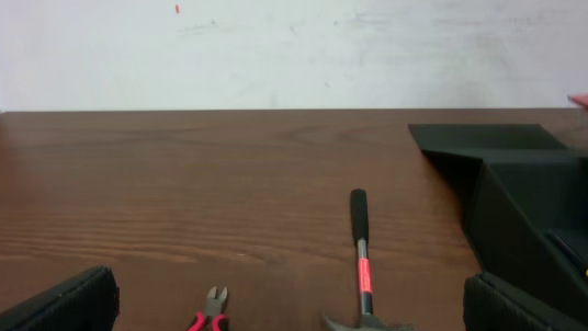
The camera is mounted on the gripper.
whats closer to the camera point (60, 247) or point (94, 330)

point (94, 330)

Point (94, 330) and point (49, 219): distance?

36.5 centimetres

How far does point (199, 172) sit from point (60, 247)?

16.8 centimetres

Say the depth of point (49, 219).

38.1 centimetres

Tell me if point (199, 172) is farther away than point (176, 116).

no

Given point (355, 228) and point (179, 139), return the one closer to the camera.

point (355, 228)

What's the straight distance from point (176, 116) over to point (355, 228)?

39.5 centimetres

